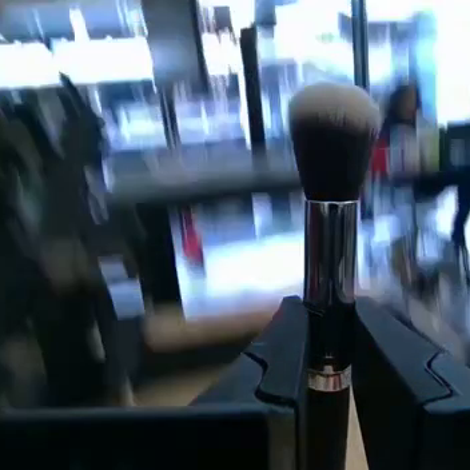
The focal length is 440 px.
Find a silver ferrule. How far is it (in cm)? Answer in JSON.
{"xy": [331, 215], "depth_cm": 9.2}
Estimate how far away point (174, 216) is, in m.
0.87
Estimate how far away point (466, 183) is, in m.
2.69
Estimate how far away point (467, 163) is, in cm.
237.7
